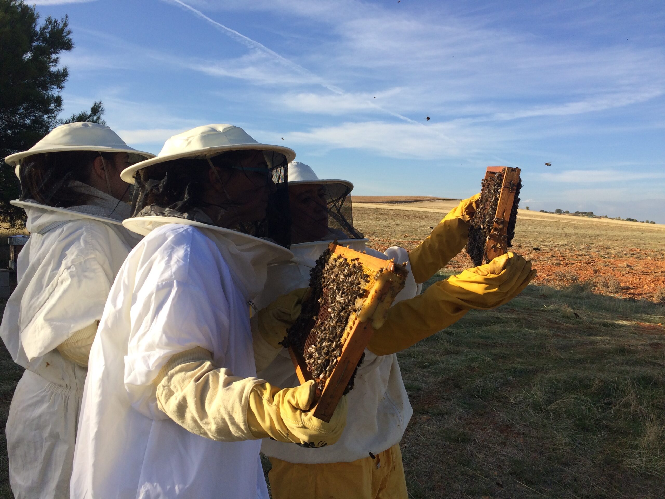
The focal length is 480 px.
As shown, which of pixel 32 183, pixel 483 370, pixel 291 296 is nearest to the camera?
pixel 291 296

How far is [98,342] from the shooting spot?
1992mm

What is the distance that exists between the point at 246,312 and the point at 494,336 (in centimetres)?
754

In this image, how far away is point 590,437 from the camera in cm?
534

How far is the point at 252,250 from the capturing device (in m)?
2.38

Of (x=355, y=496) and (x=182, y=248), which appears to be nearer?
(x=182, y=248)

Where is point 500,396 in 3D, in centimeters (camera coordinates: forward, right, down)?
(639, 225, 197)

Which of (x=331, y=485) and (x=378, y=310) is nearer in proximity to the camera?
(x=378, y=310)

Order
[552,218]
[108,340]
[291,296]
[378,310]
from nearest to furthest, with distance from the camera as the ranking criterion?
1. [378,310]
2. [108,340]
3. [291,296]
4. [552,218]

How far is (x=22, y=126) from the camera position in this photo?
1127 cm

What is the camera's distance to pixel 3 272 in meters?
10.8

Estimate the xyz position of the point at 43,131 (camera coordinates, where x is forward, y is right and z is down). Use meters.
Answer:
(11.30, -6.85, -2.79)

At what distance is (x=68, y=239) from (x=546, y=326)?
9.13m

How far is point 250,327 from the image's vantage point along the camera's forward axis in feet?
8.14

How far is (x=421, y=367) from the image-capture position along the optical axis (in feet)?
24.6

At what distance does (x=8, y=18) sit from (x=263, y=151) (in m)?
11.5

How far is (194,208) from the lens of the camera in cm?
232

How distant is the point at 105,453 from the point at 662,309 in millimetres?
13686

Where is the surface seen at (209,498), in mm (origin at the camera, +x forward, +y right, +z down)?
(1877, -485, 979)

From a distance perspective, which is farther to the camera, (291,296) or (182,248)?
(291,296)

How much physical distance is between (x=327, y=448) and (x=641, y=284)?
17.5 m

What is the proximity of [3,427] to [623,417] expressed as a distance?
24.1ft

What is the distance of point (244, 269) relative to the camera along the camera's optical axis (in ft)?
7.76
